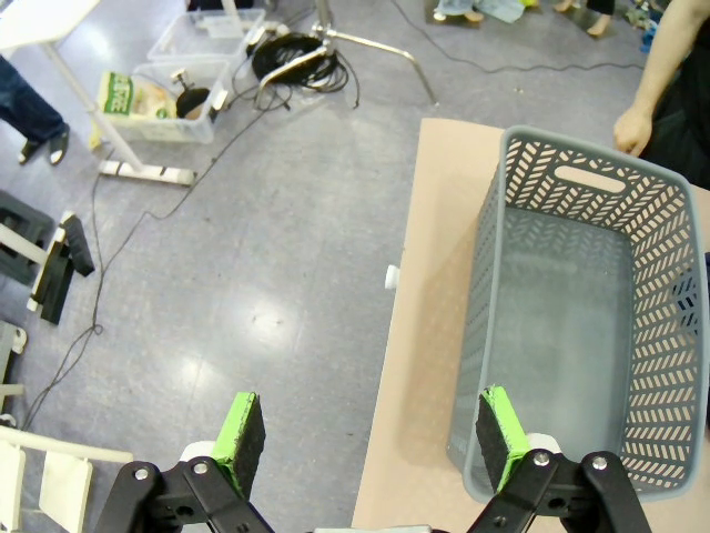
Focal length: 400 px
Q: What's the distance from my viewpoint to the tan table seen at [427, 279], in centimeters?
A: ~41.2 cm
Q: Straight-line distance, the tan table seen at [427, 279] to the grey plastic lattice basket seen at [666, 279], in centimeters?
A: ~26.0 cm
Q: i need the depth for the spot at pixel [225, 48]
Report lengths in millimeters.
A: ~1785 mm
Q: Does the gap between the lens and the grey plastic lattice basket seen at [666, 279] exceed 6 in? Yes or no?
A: Yes
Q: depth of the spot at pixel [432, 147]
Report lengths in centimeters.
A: ~46.6 cm
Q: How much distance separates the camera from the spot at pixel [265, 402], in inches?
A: ~47.4 in
